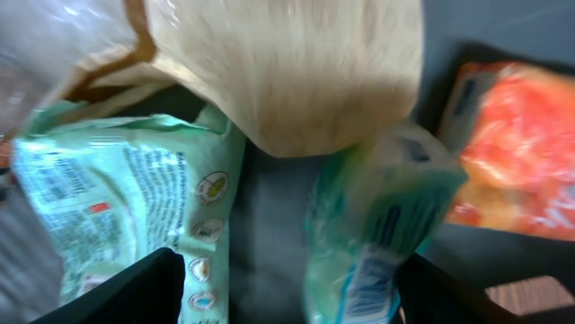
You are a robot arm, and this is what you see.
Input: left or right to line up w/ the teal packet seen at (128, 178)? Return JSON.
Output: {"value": "left"}
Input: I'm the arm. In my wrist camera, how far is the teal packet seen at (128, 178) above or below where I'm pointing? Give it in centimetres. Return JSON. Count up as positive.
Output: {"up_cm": 2.6}
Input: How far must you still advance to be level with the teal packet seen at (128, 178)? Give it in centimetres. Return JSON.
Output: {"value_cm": 1.1}
